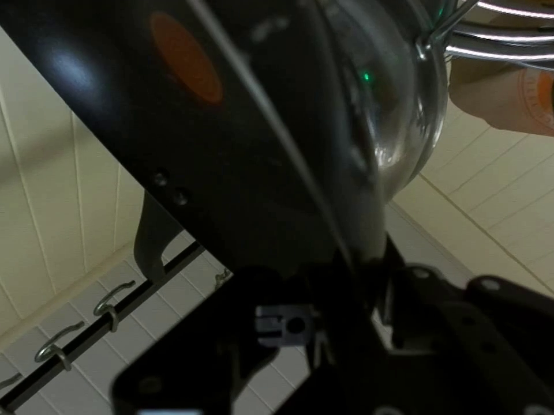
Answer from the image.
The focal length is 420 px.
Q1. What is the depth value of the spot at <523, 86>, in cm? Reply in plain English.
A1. The depth of the spot at <523, 86> is 72.7 cm.

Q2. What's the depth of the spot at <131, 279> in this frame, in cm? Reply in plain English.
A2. Along the camera's viewing axis, the spot at <131, 279> is 110.1 cm out.

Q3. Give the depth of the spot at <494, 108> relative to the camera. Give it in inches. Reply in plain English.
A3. Relative to the camera, the spot at <494, 108> sits at a depth of 31.1 in.

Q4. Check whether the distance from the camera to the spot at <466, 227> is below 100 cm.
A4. no

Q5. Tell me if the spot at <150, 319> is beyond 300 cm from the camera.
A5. no

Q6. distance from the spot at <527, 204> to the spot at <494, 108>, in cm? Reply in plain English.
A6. The actual distance between the spot at <527, 204> and the spot at <494, 108> is close to 62.0 cm.

